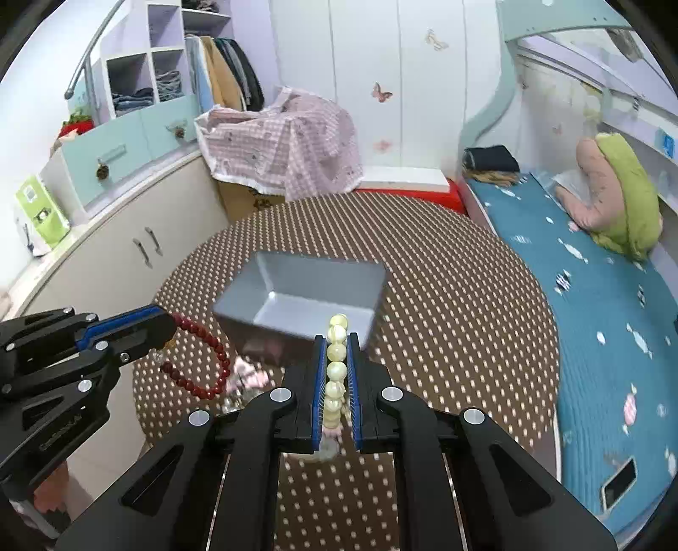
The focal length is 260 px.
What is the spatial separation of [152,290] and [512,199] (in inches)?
66.11

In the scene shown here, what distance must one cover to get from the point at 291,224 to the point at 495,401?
0.409m

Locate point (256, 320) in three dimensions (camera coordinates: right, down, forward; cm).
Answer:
(-9.0, 4.4, 29.1)

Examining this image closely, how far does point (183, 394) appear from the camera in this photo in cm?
22.5

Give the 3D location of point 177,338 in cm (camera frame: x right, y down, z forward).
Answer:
(-19.6, 7.0, 28.1)

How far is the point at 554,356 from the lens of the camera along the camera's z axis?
0.205m

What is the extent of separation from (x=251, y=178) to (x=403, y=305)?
3.107 ft

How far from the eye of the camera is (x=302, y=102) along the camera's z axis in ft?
4.014

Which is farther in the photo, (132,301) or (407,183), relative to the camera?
(407,183)

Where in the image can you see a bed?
(593, 318)

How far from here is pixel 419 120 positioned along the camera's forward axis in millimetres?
1338

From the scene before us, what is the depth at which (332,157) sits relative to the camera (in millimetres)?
1176

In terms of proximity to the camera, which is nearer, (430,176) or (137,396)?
(137,396)

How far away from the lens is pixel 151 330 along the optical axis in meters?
0.113

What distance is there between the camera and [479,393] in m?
0.200

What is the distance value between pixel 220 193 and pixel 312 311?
1101 millimetres

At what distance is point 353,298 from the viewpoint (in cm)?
28.3

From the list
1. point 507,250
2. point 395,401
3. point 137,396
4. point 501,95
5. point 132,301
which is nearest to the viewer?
point 395,401

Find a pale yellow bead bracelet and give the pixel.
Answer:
(337, 369)
